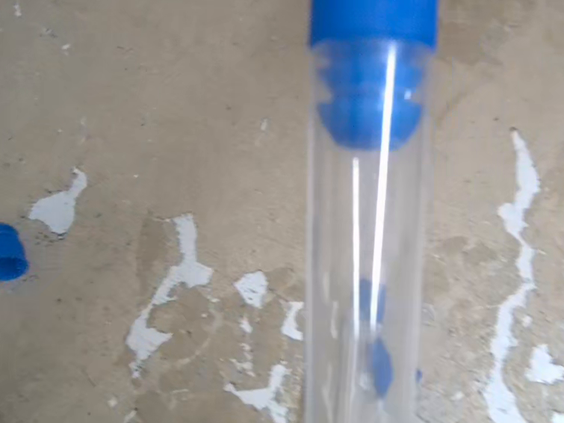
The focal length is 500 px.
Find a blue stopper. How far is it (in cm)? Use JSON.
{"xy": [4, 257], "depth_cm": 21.2}
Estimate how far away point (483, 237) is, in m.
0.229
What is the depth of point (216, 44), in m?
0.259
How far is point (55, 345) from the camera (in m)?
0.212
